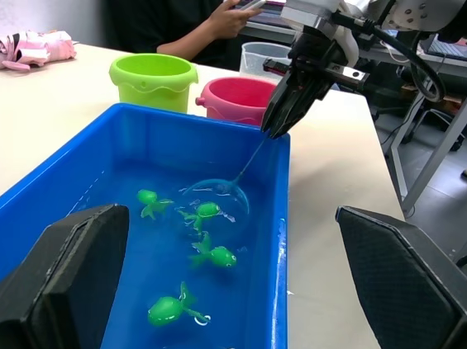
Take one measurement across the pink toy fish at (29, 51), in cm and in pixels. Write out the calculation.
Real size ≈ 6.0 cm
Edge pixels: (24, 31), (32, 64)
Size in pixels = √((32 - 24)² + (64 - 31)²) = 34 px
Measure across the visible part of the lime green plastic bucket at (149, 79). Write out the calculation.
Real size ≈ 10.0 cm
Edge pixels: (109, 72), (189, 86)
Size in pixels = √((189 - 109)² + (86 - 72)²) = 81 px
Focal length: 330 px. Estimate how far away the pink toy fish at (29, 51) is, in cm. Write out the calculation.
Depth = focal length × real size / size in pixels = 330 × 6.0 / 34 = 58.2 cm
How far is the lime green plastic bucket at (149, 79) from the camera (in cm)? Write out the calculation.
Depth = focal length × real size / size in pixels = 330 × 10.0 / 81 = 40.7 cm
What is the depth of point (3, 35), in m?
0.674
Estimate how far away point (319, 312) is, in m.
0.243
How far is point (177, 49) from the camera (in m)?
0.945
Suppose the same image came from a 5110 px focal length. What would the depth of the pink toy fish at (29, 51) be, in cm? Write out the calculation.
Depth = focal length × real size / size in pixels = 5110 × 6.0 / 34 = 901.8 cm
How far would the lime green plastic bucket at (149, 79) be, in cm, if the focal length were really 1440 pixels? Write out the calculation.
Depth = focal length × real size / size in pixels = 1440 × 10.0 / 81 = 177.8 cm
